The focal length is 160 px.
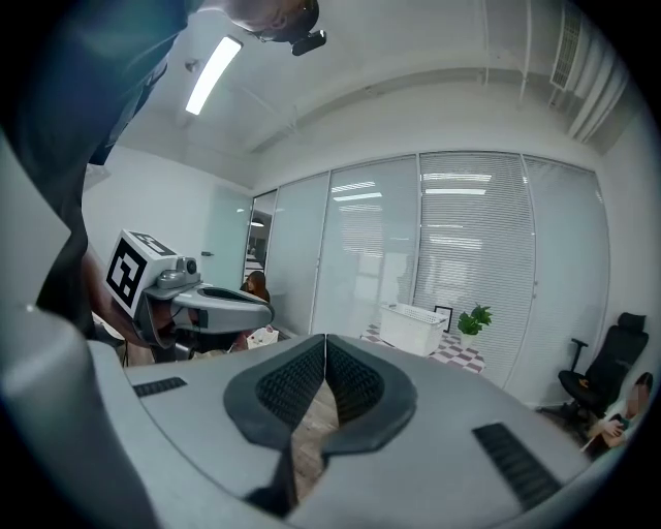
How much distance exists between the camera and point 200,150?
207.8 centimetres

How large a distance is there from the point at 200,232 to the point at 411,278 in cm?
331.5

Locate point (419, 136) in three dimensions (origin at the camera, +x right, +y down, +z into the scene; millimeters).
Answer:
(1025, -1389, 1327)

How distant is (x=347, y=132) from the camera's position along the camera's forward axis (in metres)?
1.862

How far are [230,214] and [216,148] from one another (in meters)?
1.417

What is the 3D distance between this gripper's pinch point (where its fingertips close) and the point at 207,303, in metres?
0.113

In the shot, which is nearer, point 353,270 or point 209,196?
point 353,270

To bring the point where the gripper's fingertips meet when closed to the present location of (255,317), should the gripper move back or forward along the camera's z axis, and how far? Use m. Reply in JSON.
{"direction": "forward", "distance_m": 0.044}

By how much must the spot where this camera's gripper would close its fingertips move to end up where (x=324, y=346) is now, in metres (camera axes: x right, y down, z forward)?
(0.004, 0.008, -0.005)

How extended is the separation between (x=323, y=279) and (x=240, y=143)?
348.8 cm

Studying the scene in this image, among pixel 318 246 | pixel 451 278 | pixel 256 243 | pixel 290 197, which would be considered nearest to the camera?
pixel 451 278

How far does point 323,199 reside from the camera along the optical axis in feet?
6.570

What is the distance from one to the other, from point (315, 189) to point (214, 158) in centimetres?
229.3

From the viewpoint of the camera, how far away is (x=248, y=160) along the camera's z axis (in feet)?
9.663

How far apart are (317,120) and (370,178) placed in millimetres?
1777

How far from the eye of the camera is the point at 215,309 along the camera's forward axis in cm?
12.7

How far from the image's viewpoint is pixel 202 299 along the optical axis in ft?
0.435

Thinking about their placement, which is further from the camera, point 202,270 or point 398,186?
point 202,270

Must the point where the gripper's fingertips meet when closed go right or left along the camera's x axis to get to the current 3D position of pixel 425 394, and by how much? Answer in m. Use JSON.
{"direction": "right", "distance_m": 0.049}

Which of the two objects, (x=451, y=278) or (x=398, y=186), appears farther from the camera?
(x=398, y=186)

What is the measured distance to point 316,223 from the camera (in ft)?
6.682

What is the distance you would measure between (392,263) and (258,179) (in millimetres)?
3278

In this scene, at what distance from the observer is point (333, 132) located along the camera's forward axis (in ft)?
6.575

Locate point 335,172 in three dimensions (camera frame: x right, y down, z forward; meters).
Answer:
(0.092, -1.196, 1.938)

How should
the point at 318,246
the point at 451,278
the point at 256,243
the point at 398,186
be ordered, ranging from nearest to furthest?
the point at 451,278 < the point at 398,186 < the point at 318,246 < the point at 256,243

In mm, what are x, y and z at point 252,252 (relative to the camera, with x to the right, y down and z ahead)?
(-1576, -169, 3059)

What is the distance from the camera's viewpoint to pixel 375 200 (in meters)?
1.605
